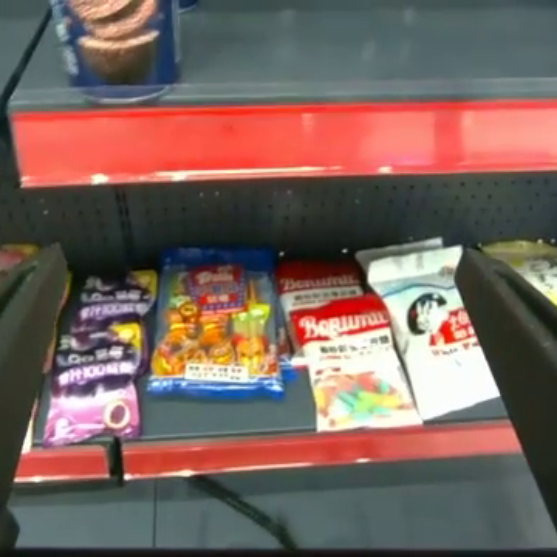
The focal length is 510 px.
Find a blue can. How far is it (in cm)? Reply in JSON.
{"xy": [119, 33], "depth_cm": 25.4}
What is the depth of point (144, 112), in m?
0.279
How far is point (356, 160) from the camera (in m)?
0.297
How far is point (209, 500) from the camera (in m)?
0.921
